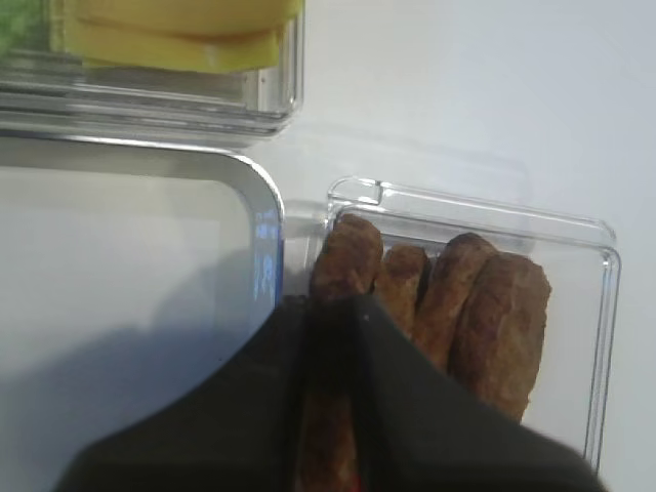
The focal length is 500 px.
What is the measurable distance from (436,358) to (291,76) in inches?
5.42

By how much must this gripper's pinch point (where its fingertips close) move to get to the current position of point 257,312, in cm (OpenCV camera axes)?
(-3.2, 1.1, 10.1)

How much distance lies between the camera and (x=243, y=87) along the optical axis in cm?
21.9

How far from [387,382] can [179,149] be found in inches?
5.85

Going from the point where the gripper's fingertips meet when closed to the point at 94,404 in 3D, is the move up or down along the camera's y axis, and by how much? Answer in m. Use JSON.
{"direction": "down", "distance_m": 0.046}

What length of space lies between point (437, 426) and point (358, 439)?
0.145 ft

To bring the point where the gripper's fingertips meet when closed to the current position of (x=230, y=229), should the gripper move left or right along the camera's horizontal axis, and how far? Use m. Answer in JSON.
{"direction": "left", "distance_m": 0.044}

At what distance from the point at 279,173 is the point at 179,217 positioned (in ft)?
0.158

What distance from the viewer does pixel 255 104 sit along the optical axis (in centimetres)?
22.2

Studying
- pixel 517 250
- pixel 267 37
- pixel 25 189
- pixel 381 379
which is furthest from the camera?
pixel 517 250

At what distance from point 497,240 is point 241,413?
0.215 metres

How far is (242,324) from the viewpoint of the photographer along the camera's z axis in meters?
0.222

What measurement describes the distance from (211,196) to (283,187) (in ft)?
0.106

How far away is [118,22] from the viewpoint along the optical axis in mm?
178

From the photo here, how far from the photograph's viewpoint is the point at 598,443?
10.64 inches

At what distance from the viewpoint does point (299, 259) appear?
23.1 centimetres

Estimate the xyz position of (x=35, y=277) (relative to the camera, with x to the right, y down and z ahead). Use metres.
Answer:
(-0.119, 0.019, 0.203)

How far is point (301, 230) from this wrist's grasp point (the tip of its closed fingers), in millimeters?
112

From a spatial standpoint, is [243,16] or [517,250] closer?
[243,16]

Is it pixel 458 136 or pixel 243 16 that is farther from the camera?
pixel 458 136

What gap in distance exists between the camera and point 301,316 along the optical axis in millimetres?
105

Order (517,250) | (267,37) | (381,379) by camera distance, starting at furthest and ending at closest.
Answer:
(517,250) > (267,37) > (381,379)

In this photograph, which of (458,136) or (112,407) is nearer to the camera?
(112,407)

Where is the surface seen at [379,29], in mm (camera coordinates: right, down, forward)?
(23, -97, 242)

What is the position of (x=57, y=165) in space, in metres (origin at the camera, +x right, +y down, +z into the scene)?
(-0.111, -0.026, 0.205)

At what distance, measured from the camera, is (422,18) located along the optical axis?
248 mm

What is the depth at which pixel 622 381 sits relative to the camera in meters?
0.275
